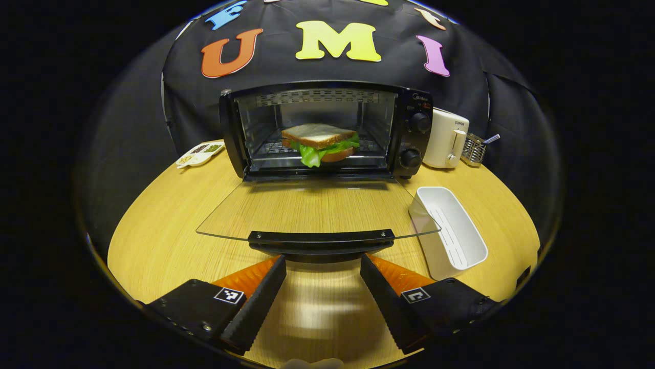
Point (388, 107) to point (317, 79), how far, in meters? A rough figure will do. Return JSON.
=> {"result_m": 0.42}
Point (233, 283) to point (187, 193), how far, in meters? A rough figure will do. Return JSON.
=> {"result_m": 0.34}
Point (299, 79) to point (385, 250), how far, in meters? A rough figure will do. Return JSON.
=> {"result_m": 0.65}
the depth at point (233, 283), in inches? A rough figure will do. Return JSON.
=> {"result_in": 3}
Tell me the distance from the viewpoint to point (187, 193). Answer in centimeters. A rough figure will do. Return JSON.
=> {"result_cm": 29}
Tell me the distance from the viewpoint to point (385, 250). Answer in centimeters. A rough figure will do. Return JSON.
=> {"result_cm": 19}
